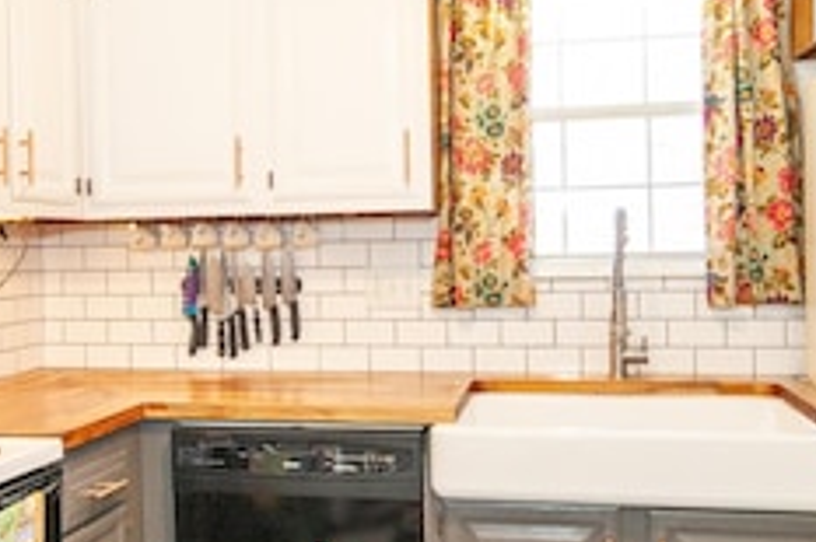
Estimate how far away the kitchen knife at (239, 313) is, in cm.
302.5
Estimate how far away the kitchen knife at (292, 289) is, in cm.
303.1
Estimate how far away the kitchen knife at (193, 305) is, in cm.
301.2
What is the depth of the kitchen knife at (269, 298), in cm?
302.3
